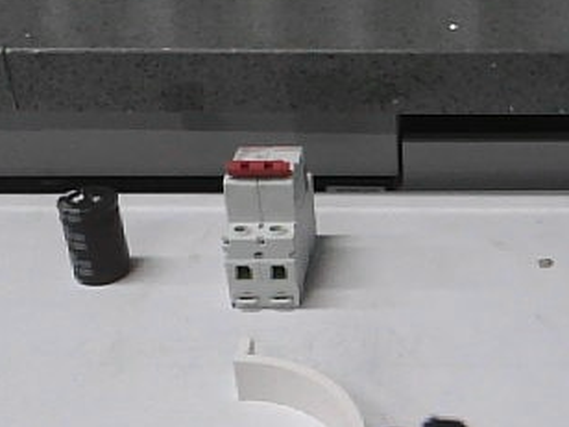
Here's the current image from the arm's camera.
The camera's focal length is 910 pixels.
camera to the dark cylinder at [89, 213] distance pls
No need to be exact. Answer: about 18 in
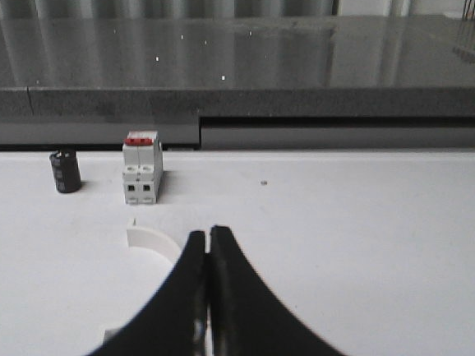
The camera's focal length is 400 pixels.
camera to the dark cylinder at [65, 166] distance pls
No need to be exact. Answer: about 19 in
